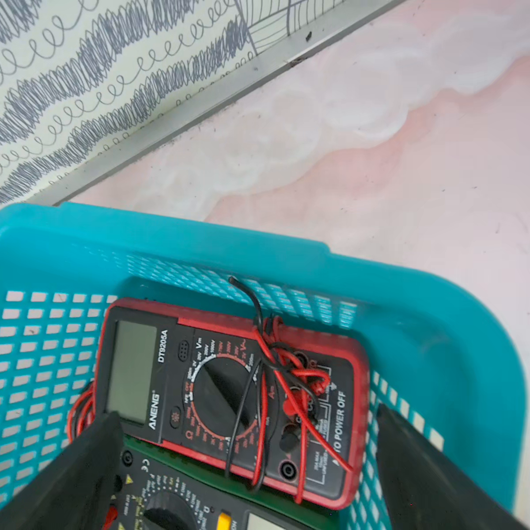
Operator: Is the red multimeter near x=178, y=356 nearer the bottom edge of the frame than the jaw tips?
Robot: No.
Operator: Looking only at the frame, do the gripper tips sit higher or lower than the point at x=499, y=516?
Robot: Higher.
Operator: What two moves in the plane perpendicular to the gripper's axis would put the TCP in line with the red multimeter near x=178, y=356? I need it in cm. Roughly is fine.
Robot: 5 centimeters left, 6 centimeters down.
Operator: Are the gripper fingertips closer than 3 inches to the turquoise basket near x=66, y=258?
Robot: No.
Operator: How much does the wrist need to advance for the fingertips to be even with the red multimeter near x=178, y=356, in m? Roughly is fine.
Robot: 0.09 meters.
